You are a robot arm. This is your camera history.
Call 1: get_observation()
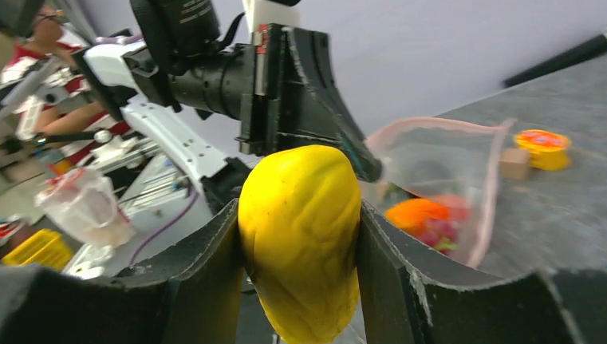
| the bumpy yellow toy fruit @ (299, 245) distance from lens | 0.11 m. |
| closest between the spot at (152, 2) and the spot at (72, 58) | The spot at (152, 2). |
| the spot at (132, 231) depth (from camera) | 0.79 m. |
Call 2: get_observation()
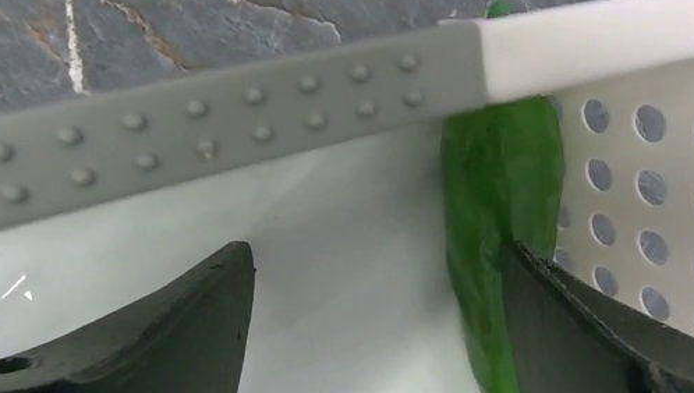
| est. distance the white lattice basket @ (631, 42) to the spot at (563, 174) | 0.07 m. |
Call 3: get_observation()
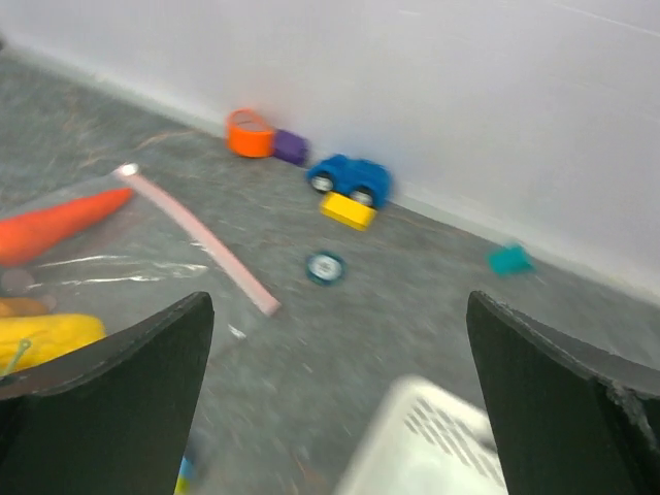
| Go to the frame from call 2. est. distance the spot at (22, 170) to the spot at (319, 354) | 0.12 m. |
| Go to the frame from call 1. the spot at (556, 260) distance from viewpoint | 0.35 m. |
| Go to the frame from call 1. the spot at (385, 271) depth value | 0.09 m. |
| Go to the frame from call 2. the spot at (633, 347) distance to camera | 0.08 m. |
